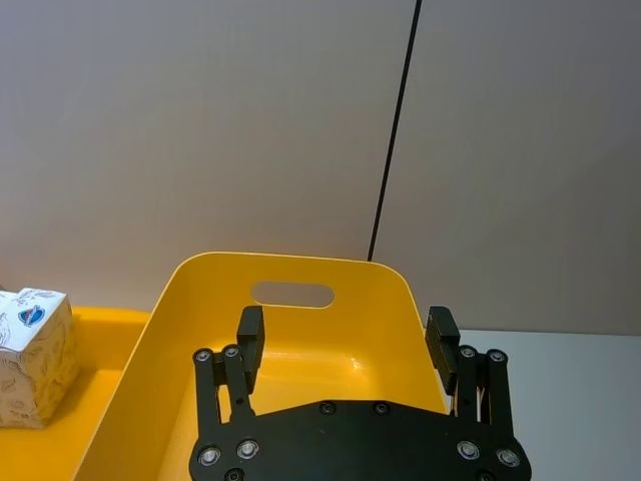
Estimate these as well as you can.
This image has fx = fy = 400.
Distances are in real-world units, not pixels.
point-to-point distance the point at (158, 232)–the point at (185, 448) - 19.4cm
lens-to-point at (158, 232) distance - 38.2cm
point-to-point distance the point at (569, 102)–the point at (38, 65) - 41.7cm
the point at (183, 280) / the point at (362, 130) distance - 19.8cm
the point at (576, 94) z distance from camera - 31.4cm
